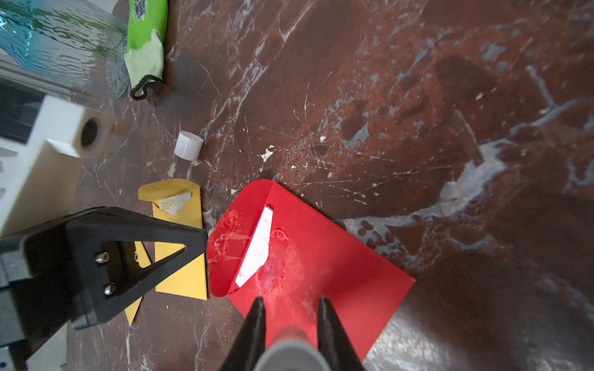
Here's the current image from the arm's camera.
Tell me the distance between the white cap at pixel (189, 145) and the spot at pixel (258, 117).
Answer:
I'd say 8.4 cm.
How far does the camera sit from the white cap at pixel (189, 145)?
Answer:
About 21.6 cm.
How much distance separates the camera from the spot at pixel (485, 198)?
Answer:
The camera is 10.0 cm from the spot at pixel (485, 198).
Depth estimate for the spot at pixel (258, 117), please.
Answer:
Its depth is about 18.6 cm.
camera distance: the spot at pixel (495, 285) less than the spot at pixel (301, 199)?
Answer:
Yes
